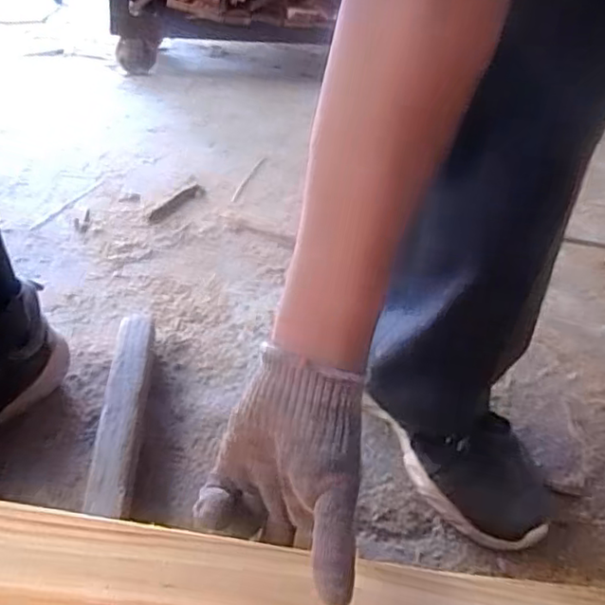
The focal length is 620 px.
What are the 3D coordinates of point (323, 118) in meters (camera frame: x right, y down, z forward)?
(0.012, -0.103, 0.341)

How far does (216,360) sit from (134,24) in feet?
4.164

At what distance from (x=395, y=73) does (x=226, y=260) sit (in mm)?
583

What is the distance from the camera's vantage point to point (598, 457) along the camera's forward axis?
60.2cm

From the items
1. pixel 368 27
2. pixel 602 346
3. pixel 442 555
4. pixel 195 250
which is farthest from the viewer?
pixel 195 250

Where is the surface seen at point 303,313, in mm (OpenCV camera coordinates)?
(1, 6, 375)

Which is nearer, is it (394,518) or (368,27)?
(368,27)

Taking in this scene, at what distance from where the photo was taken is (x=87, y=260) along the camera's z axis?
84.0cm

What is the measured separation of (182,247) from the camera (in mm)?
889

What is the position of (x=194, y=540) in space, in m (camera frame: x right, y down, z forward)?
(-0.069, 0.150, 0.398)

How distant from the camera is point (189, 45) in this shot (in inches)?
77.56

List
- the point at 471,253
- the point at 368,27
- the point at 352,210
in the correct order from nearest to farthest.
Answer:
1. the point at 368,27
2. the point at 352,210
3. the point at 471,253

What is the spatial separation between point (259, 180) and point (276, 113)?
1.413 feet

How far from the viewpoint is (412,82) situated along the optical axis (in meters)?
0.306

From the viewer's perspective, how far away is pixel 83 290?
0.775 m

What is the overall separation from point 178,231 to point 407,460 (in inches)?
20.47

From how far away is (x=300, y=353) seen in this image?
1.241ft

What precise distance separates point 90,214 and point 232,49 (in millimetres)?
1308

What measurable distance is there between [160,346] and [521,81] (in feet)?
1.541

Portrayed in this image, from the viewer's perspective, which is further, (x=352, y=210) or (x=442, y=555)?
(x=442, y=555)

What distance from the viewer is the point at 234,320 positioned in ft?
2.475

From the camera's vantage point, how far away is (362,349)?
0.382 metres

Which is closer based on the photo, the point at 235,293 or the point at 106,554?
the point at 106,554
